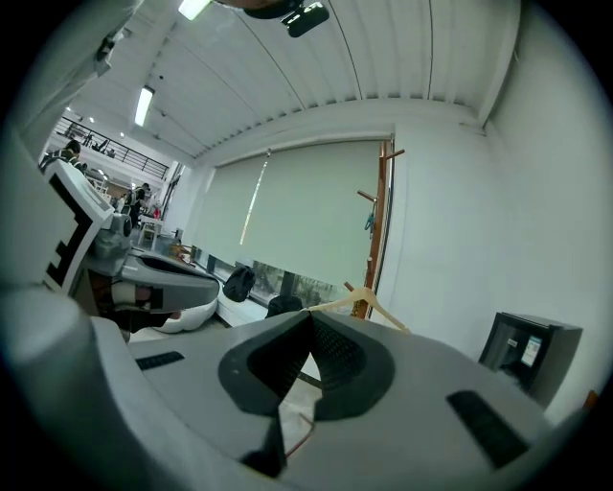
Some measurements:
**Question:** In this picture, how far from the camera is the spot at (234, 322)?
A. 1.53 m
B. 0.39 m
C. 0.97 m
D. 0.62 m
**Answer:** A

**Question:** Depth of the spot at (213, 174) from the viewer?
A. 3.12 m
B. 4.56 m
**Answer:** A

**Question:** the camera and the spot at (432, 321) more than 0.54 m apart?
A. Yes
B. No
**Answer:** A

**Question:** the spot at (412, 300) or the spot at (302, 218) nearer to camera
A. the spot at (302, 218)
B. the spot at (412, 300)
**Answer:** B

